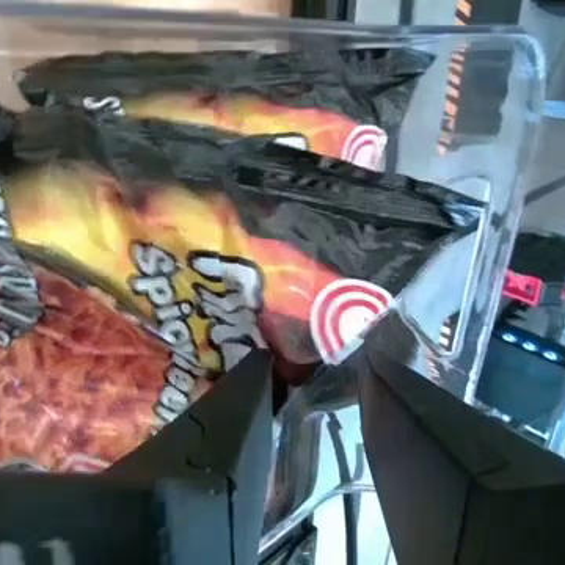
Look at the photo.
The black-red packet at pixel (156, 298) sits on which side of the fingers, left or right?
Left

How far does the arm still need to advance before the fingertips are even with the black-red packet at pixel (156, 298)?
0.005 m

